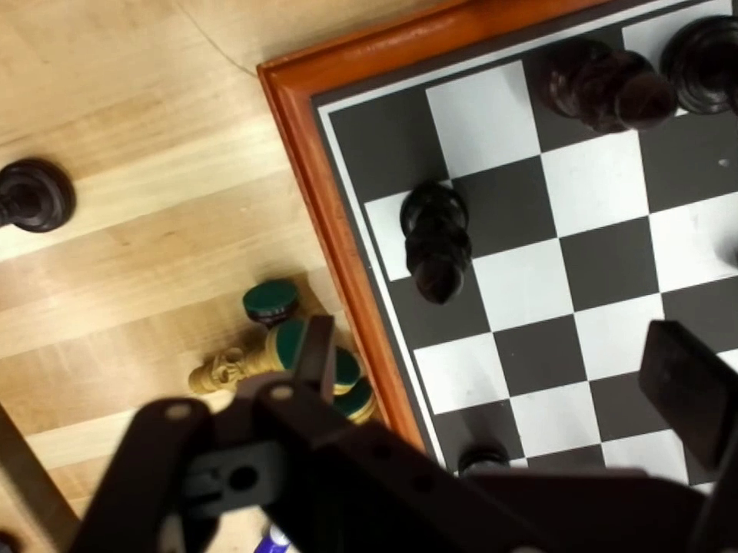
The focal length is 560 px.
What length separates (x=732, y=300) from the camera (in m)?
0.26

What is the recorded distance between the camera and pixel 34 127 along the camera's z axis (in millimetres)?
273

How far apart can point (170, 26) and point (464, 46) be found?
0.13 m

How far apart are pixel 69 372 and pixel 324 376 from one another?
0.26 metres

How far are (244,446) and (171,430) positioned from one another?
0.01 metres

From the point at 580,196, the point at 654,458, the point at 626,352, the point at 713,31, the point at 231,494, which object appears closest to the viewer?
the point at 231,494

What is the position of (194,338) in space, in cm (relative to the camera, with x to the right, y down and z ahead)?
(-9.5, 3.4, 31.1)

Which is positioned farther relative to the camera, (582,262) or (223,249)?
(223,249)

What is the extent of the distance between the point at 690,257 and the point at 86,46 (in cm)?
28.7

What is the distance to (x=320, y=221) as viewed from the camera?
0.868 feet

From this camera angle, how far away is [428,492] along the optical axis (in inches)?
3.17

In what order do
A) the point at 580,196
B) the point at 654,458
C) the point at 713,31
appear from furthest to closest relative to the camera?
the point at 654,458 → the point at 580,196 → the point at 713,31

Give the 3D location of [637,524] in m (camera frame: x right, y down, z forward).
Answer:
(0.040, 0.037, 0.082)

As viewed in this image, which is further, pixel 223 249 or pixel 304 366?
pixel 223 249

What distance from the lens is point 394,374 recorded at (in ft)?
0.96

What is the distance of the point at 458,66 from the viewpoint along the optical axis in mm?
227

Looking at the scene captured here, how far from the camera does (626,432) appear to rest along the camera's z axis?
288mm

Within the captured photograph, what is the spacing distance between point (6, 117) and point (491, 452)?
292mm

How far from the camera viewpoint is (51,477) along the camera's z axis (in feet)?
1.18

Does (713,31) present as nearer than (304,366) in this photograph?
No

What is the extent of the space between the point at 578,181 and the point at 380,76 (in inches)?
3.77

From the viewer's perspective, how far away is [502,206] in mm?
248

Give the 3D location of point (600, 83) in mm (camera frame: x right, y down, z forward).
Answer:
(72, -60, 172)
